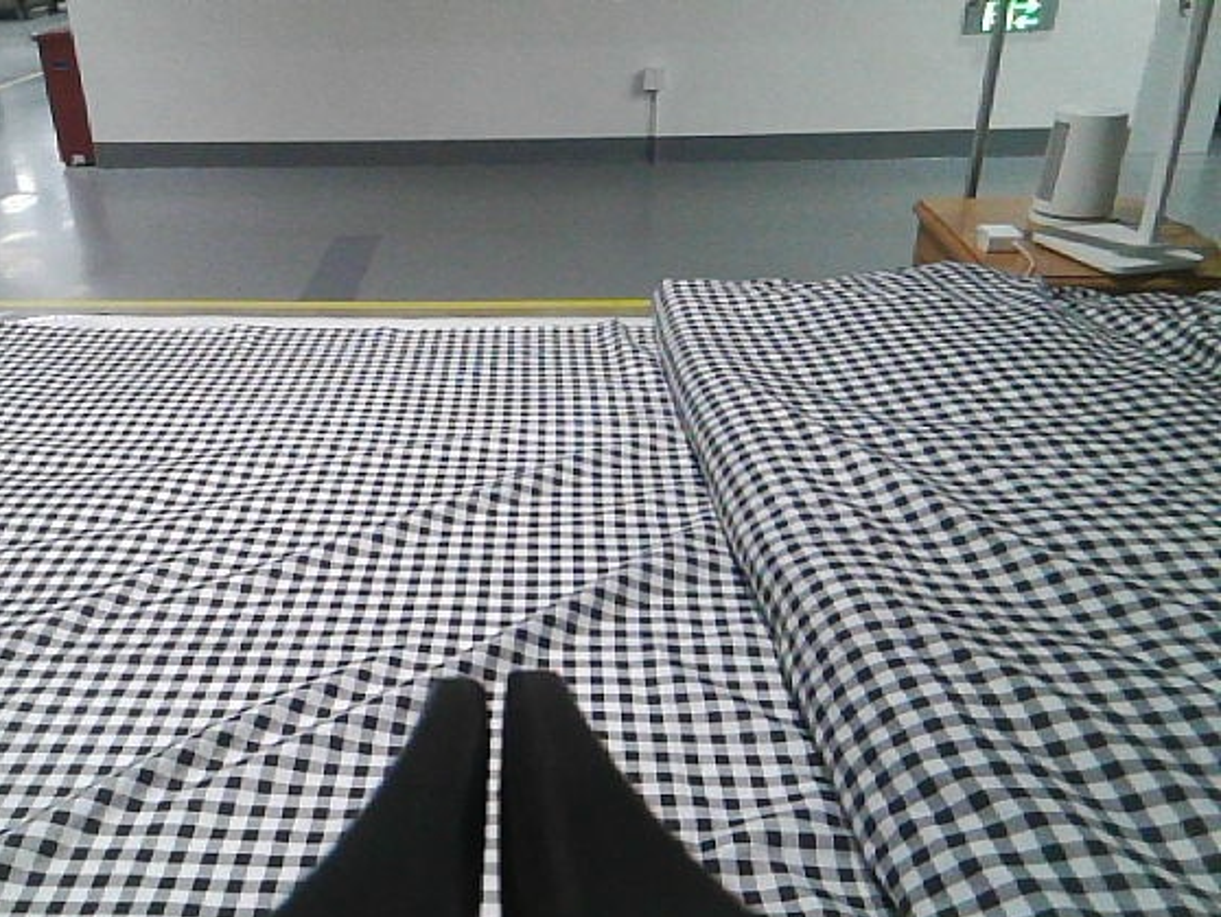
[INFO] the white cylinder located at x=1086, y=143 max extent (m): 0.18
